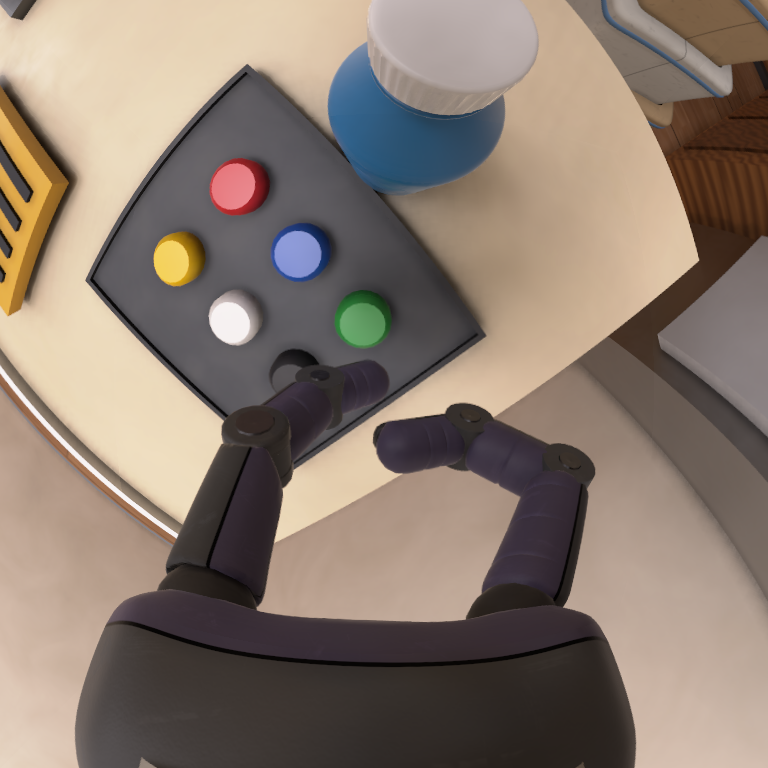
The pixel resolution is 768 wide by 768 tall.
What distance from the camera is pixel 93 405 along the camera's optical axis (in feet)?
0.822

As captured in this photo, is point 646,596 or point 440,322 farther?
point 646,596

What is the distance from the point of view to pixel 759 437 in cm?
28.6

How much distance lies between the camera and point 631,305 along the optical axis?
21.6 centimetres

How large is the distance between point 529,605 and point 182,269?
0.221m

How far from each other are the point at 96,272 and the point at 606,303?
0.382 m

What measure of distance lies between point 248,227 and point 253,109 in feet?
0.243

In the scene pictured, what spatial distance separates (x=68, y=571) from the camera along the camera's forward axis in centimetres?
107.1

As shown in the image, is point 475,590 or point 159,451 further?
point 475,590

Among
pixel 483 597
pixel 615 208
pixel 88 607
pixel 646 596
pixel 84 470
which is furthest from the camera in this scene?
pixel 84 470

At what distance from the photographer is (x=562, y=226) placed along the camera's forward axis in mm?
190

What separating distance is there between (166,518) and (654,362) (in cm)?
83.9

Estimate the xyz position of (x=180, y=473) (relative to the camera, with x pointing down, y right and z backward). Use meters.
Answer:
(0.089, -0.201, -0.291)

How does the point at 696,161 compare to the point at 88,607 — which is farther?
the point at 88,607

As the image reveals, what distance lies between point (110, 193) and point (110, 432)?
22.6cm

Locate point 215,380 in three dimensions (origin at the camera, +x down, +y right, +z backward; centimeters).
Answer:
(-0.3, -12.3, -23.0)

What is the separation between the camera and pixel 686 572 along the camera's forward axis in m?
0.443

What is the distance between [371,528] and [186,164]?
1.307 meters

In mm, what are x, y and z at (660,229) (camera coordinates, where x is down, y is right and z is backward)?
(-118, 212, -184)

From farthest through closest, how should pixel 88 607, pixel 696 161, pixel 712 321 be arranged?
pixel 88 607 > pixel 696 161 > pixel 712 321

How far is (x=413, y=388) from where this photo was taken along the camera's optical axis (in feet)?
0.816

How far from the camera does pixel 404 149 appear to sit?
0.238 feet

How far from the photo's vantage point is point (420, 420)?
0.102m
